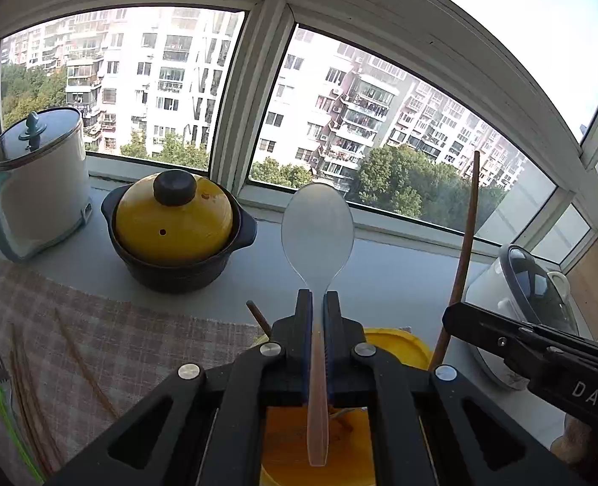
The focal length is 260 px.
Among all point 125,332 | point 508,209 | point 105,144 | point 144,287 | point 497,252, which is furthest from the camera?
point 497,252

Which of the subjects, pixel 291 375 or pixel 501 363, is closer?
pixel 291 375

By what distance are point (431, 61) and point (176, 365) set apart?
0.49 meters

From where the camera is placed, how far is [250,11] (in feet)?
0.76

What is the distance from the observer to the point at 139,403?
52mm

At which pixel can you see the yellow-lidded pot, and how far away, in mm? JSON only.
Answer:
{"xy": [174, 227], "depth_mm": 245}

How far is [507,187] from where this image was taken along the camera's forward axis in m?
0.50

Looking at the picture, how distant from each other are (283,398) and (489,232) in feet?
2.61

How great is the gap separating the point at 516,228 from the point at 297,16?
2.756ft

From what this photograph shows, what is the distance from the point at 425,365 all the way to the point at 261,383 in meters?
0.16

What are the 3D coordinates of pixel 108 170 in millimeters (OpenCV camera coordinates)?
(-350, -126, 371)

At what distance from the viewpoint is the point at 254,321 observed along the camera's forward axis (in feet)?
1.01

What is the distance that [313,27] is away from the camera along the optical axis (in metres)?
0.26

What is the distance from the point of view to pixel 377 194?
503 mm

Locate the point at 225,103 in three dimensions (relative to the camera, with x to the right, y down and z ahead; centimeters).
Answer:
(-10.7, -19.5, 32.2)

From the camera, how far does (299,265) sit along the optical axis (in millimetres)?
127

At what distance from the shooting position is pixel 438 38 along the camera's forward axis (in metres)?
0.23

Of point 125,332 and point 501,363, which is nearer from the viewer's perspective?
point 125,332
